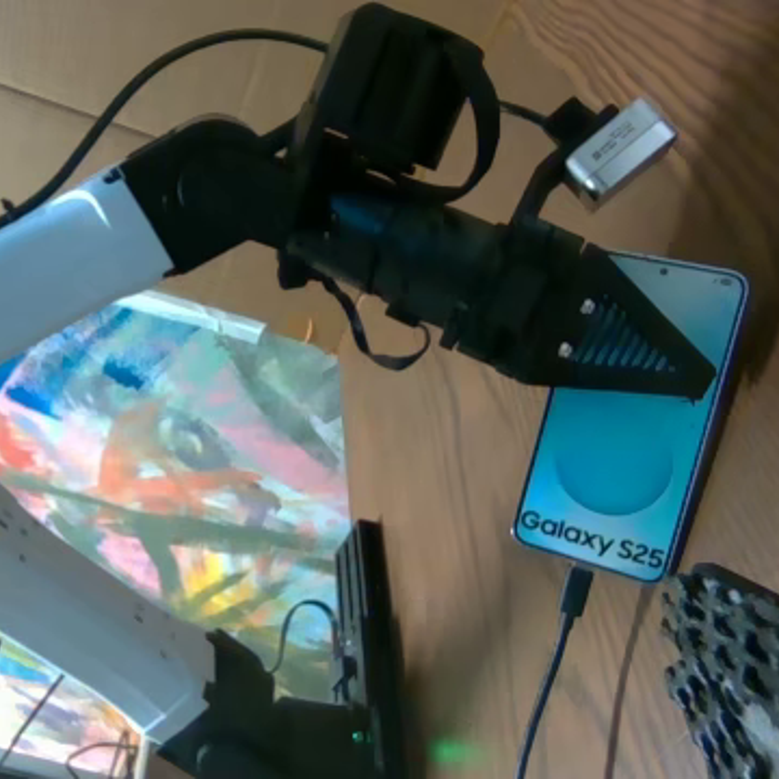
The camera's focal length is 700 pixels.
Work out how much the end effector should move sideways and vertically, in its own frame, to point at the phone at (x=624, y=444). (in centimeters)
right 14.6, down 8.4
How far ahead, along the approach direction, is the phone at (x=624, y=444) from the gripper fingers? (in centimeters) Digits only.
20.6
